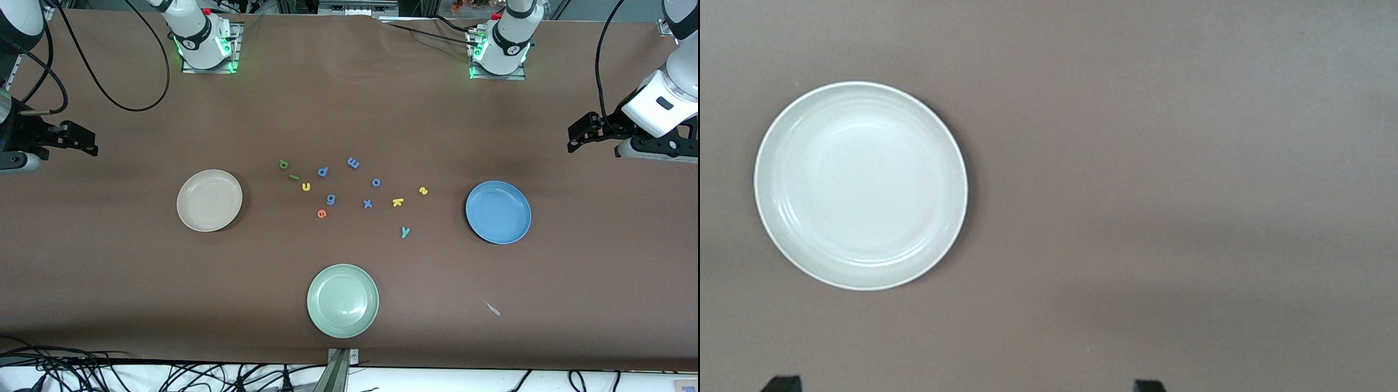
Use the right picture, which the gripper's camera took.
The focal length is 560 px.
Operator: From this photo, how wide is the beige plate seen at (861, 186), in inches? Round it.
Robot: 8 inches
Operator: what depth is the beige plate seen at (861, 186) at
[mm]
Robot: 543 millimeters
